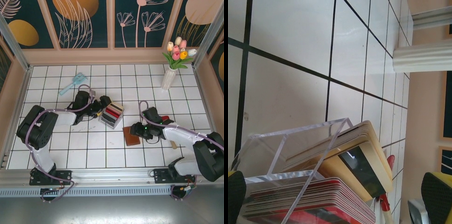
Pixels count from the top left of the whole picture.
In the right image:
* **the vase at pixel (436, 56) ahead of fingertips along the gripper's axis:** 32cm
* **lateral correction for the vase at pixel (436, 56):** Right by 21cm
